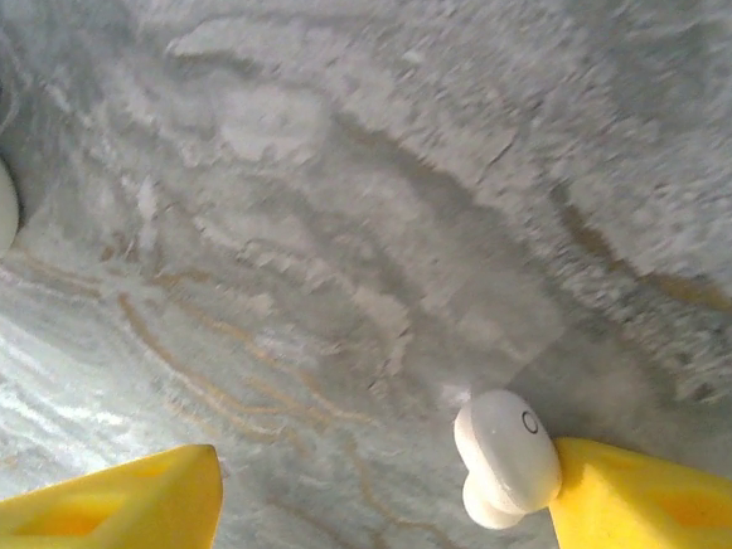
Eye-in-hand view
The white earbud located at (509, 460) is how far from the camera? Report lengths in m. 0.081m.
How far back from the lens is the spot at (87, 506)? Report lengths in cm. Maybe 7.2cm.
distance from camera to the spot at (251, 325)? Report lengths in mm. It's roughly 111mm from the lens.
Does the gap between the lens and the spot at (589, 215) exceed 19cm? Nope
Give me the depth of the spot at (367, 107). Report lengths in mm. 89mm or so.
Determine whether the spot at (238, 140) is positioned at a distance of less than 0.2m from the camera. Yep
